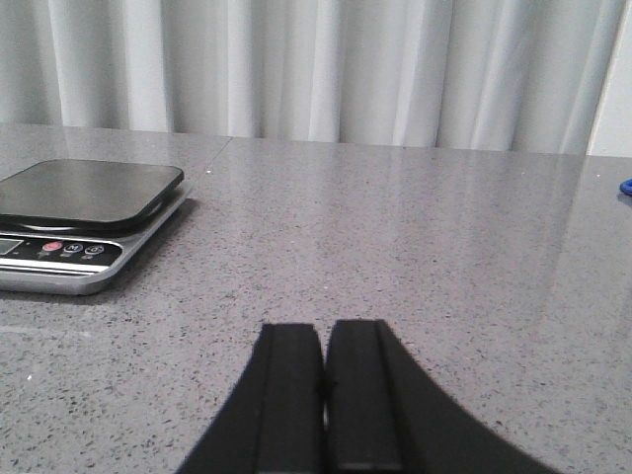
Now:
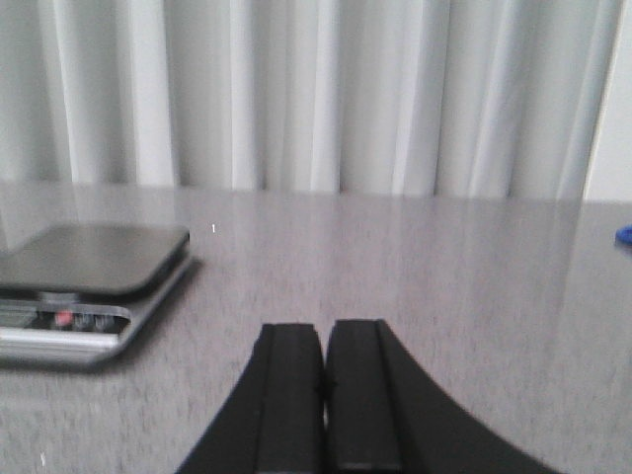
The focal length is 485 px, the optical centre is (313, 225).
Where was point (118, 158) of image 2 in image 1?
[110, 102]
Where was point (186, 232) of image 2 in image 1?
[180, 173]
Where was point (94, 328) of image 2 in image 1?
[83, 257]
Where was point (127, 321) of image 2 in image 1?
[119, 252]
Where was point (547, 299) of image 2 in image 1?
[548, 243]
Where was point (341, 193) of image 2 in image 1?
[340, 142]
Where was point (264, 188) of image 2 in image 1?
[261, 136]
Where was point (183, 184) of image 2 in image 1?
[177, 130]
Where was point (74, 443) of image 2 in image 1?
[62, 363]
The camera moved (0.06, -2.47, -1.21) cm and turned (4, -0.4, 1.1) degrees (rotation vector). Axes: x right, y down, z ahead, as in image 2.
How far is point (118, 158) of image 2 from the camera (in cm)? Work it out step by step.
In image 1: (110, 102)
Lens distortion: small
Corrected for the turn = (110, 102) rotated by (-4, 0.4, -1.1) degrees = (115, 142)
Parallax in y = 142 - 158 = -16 px
Pixels from centre = 142 - 225 = -83 px
Depth = (focal length * move down - pixels from centre * move ahead) / parallax = (485 * (-2.47) - (-83) * (-1.21)) / (-16) = (-1197.95 - 100.43) / (-16) = -1298.38 / (-16) = 81.1 cm
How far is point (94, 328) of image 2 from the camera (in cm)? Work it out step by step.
In image 1: (83, 257)
Lens distortion: small
Corrected for the turn = (83, 257) rotated by (-4, 0.4, -1.1) degrees = (86, 295)
Parallax in y = 295 - 328 = -33 px
Pixels from centre = 295 - 225 = 70 px
Depth = (focal length * move down - pixels from centre * move ahead) / parallax = (485 * (-2.47) - 70 * (-1.21)) / (-33) = (-1197.95 - (-84.7)) / (-33) = -1113.25 / (-33) = 33.7 cm
